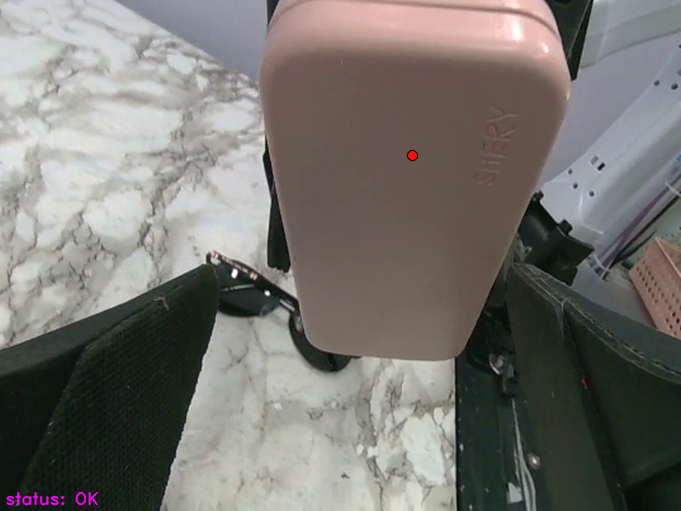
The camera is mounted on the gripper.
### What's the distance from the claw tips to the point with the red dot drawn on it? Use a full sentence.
Measured from the fingertips, the point with the red dot drawn on it is 5 centimeters away.

